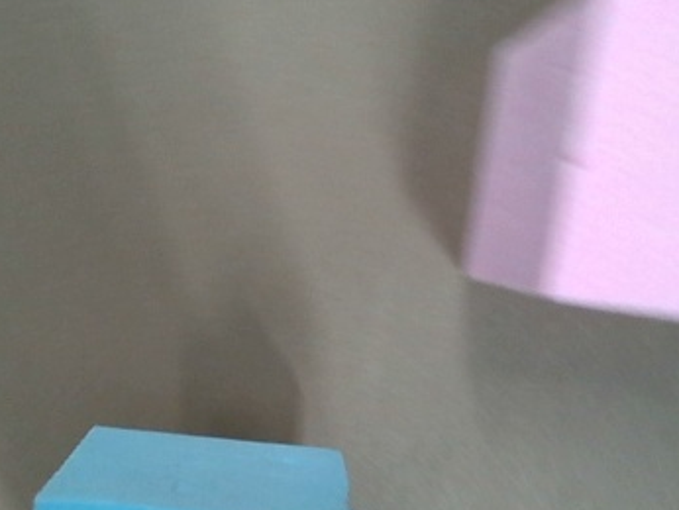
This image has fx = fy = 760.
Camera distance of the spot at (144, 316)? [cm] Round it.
Its depth is about 20 centimetres.

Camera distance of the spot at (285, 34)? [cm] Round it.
Its depth is about 20 centimetres.

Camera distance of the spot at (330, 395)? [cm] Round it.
Its depth is about 21 centimetres.

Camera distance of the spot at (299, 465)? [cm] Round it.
Its depth is about 16 centimetres.

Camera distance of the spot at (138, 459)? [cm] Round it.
Its depth is about 15 centimetres.

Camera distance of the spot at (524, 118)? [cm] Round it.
Its depth is about 18 centimetres.

